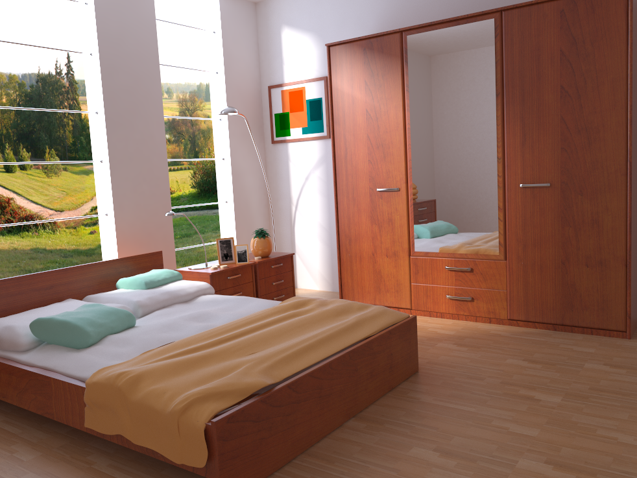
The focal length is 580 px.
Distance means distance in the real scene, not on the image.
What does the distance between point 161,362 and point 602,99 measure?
2.74 metres

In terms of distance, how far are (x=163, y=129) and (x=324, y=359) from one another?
2.68 m

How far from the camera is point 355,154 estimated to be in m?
4.23

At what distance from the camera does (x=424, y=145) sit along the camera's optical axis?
12.8ft

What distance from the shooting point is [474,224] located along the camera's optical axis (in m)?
3.76

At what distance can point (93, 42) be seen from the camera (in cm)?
393

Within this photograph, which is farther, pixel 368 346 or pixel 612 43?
pixel 612 43

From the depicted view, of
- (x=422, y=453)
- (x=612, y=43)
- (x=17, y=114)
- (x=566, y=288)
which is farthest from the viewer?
(x=17, y=114)

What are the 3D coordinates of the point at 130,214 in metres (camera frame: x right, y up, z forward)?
(-1.36, 0.18, 4.15)

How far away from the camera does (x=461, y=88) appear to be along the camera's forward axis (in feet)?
12.1

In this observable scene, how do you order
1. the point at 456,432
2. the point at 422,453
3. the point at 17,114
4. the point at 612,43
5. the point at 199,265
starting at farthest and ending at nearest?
1. the point at 17,114
2. the point at 199,265
3. the point at 612,43
4. the point at 456,432
5. the point at 422,453

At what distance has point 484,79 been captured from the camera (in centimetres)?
360

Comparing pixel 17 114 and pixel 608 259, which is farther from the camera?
pixel 17 114

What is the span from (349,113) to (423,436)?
8.50ft

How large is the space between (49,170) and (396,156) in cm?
365

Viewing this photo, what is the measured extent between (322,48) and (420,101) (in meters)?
1.33

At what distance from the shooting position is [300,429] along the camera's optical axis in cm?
218

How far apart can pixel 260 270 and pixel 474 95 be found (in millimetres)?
1932

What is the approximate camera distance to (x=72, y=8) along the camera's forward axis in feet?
19.1

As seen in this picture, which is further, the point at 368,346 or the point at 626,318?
the point at 626,318

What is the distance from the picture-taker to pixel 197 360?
7.56ft

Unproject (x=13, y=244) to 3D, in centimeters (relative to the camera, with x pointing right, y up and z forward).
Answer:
(-292, -5, 553)

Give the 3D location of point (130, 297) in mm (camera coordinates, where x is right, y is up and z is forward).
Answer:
(-1083, -337, 3330)
